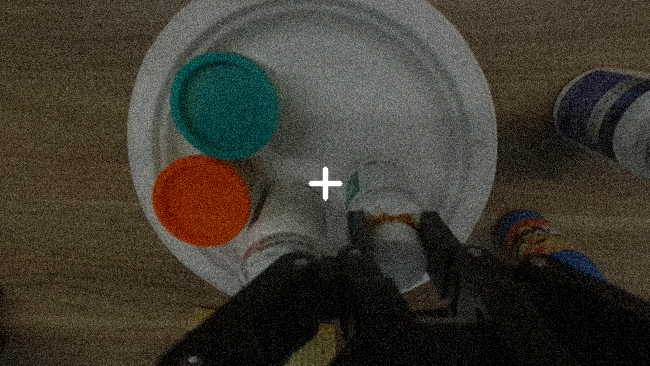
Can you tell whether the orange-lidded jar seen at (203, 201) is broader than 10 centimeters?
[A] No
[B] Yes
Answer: A
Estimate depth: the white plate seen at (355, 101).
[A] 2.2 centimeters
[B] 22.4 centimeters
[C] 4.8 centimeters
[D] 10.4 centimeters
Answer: B
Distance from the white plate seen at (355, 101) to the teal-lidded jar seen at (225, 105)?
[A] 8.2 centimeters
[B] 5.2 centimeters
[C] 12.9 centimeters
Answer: A
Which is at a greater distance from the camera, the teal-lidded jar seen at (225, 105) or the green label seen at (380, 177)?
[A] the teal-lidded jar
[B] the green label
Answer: B
